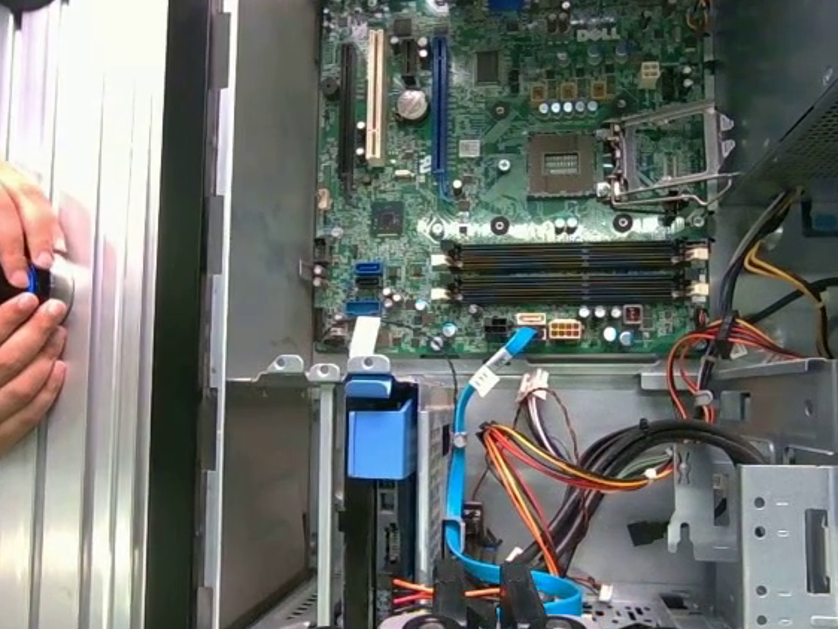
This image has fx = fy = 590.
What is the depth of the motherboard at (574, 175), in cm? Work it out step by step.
True size ≈ 24.6 cm
Endpoints: (319, 175), (717, 175)
Size in the image = 717 - 319 = 398 px
Depth = focal length * true size / size in the image = 590 * 24.6 / 398 = 36.5 cm
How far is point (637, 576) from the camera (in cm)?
36.2
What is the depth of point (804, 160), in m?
0.293
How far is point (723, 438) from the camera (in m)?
0.274
